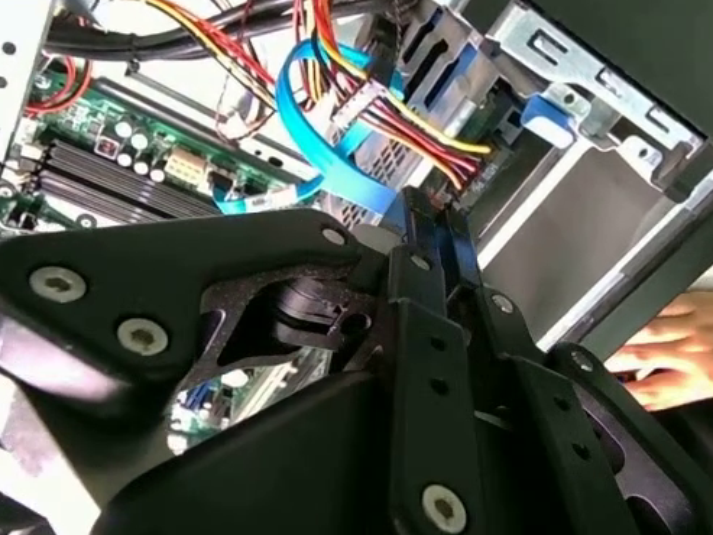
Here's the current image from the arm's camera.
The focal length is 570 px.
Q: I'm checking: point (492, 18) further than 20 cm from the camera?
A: no
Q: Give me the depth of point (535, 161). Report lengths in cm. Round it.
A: 19 cm
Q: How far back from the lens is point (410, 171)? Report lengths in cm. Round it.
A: 20 cm
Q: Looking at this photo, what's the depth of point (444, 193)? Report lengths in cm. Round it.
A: 20 cm
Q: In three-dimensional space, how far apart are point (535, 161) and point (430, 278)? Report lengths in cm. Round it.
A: 10 cm
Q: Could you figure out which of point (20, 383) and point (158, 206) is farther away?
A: point (158, 206)
